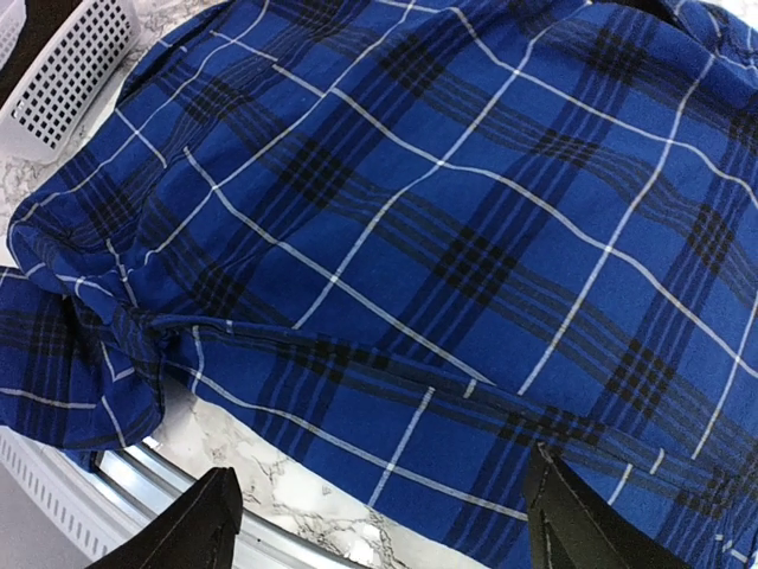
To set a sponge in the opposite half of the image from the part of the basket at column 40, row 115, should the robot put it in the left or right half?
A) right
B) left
A)

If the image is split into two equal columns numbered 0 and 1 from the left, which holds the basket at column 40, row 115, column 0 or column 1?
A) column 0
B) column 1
A)

